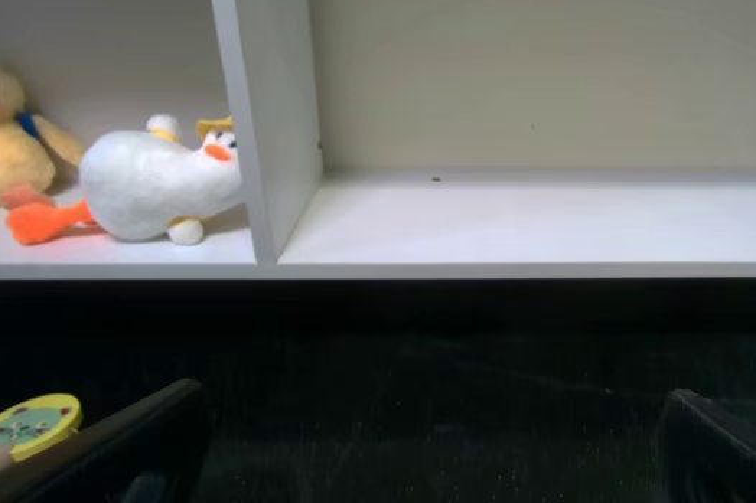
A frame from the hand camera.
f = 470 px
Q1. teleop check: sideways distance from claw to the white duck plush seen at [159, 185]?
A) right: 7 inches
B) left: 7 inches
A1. B

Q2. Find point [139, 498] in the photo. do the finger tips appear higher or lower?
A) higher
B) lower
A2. A

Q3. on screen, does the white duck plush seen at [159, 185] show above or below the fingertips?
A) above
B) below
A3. A

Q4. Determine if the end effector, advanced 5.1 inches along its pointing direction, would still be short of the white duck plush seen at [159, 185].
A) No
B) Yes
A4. B

